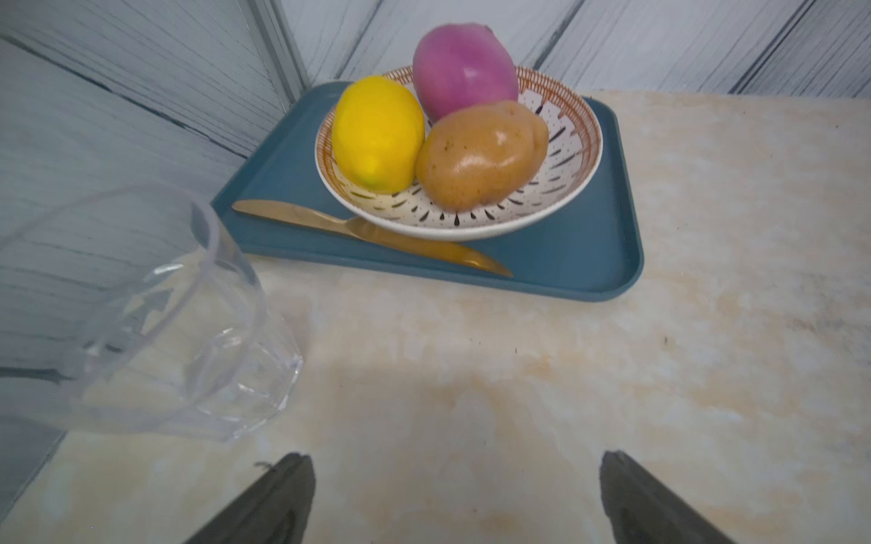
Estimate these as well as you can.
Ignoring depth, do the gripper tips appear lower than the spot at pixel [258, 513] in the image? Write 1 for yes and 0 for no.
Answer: 0
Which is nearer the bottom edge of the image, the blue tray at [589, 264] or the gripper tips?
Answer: the gripper tips
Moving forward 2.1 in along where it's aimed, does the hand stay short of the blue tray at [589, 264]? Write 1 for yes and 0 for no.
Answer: 1
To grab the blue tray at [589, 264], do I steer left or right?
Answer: right
